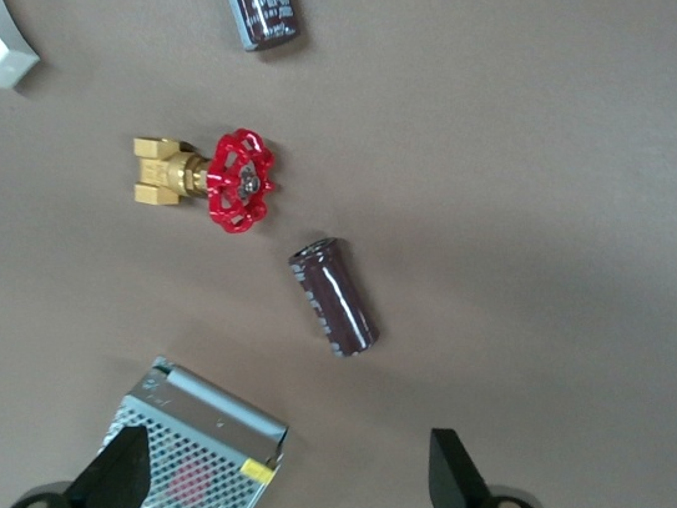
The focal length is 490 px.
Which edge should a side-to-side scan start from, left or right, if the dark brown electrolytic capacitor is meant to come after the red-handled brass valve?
Left.
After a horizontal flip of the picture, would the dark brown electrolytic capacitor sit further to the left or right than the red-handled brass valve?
Left.
